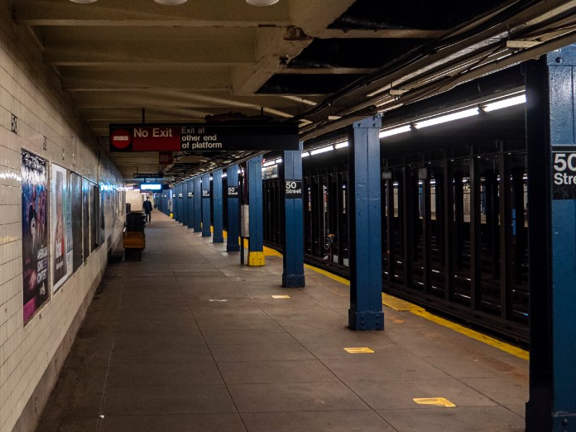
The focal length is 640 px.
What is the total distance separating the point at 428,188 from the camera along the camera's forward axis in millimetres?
13666

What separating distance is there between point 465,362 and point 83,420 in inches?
192

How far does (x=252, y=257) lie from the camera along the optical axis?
19.6 meters

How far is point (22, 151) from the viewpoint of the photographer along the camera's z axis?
5.17 meters

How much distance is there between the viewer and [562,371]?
576cm

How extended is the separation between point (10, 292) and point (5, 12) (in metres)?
2.15

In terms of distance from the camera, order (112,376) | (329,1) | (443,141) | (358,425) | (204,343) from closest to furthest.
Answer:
(329,1), (358,425), (112,376), (204,343), (443,141)

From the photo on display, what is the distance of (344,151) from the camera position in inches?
686

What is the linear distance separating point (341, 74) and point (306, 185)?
16432 millimetres

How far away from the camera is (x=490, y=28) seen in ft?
16.6

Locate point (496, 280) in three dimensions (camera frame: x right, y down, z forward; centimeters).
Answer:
(479, 147, 1555)

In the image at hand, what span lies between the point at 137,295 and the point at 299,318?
4120mm

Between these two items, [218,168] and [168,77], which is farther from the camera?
[218,168]

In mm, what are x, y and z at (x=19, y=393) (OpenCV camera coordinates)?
(-2214, 1468, 5094)

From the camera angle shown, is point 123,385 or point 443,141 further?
point 443,141

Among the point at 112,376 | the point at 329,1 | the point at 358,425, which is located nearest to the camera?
the point at 329,1

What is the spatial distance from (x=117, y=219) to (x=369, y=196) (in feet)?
61.4

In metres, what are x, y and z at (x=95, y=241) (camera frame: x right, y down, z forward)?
(-4.34, 0.57, 13.99)

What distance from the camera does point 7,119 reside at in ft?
15.1

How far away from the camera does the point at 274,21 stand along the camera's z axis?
17.8 ft

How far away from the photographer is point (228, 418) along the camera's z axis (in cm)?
609

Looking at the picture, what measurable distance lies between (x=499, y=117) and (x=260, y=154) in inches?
356

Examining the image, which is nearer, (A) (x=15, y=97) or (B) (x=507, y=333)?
(A) (x=15, y=97)
